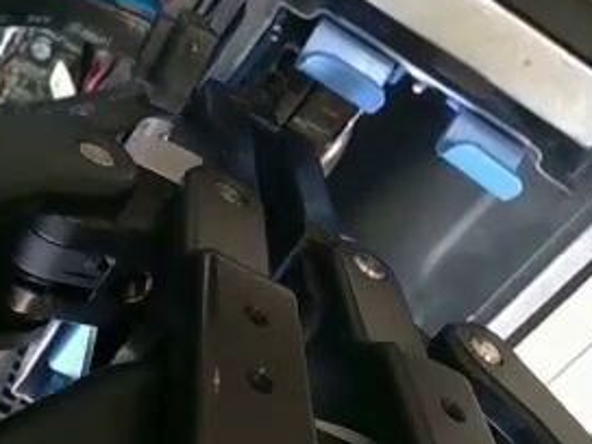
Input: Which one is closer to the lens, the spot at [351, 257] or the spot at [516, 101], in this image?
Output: the spot at [351, 257]
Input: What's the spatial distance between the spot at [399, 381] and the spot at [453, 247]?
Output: 11.0cm
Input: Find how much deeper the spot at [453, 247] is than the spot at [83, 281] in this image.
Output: 9.8cm
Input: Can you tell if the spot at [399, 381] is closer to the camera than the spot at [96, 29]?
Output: yep
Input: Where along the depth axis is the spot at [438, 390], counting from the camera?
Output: 10.2cm
